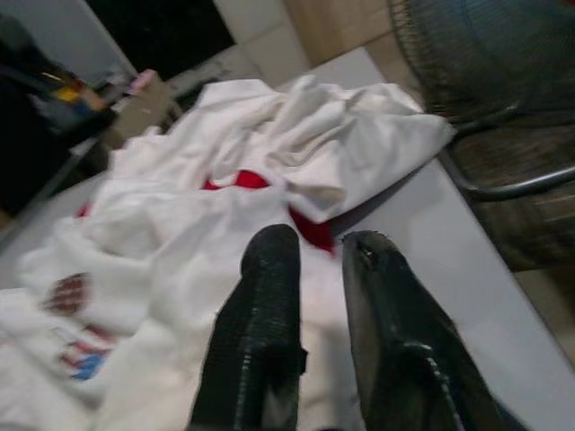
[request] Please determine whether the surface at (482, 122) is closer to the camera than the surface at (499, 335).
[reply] No
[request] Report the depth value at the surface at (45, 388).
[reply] 263mm
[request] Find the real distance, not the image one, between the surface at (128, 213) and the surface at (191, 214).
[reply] 62mm
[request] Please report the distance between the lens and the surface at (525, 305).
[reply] 184mm
